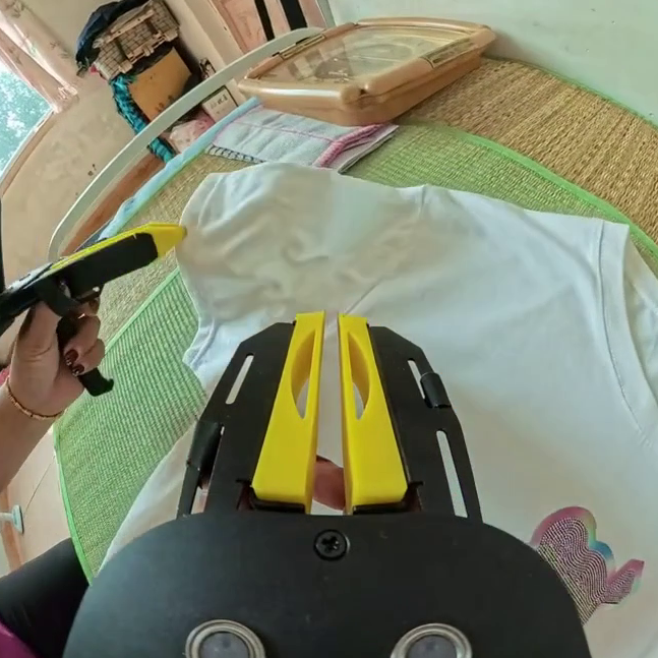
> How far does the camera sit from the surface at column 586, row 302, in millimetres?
158
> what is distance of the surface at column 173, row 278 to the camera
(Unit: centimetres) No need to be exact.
34
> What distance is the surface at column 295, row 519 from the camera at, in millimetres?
49
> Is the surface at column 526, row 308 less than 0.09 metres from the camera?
No.
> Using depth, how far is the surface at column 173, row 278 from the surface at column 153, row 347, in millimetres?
95
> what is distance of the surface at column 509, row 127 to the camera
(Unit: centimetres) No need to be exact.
24
